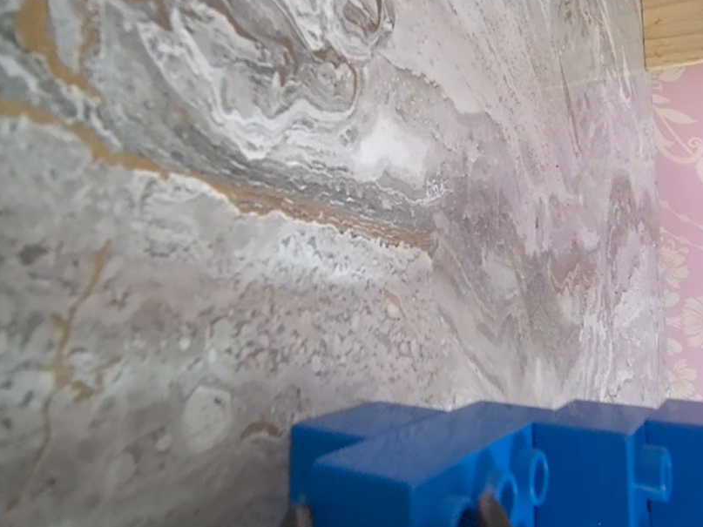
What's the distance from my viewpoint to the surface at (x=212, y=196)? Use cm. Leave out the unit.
10.6
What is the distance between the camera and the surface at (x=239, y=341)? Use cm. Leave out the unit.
11.2
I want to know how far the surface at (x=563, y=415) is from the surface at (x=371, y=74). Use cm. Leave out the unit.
8.9
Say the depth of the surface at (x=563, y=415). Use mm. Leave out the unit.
129
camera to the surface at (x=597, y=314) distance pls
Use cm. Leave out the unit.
33.8
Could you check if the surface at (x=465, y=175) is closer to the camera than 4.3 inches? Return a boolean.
false
